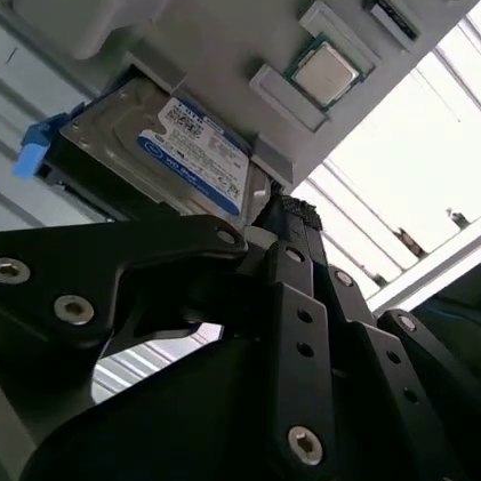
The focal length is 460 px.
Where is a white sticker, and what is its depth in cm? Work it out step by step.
Location: (194, 147)
Edge pixels: (159, 120), (245, 184)
Size in the image = √((245 − 159)² + (184 − 120)²) = 107 px
Real size ≈ 5.7 cm
Distance from the camera = focal length × real size / size in the image = 460 × 5.7 / 107 = 24.5 cm
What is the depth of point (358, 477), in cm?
7.1
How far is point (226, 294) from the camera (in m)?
0.110
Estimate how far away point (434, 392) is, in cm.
10.2
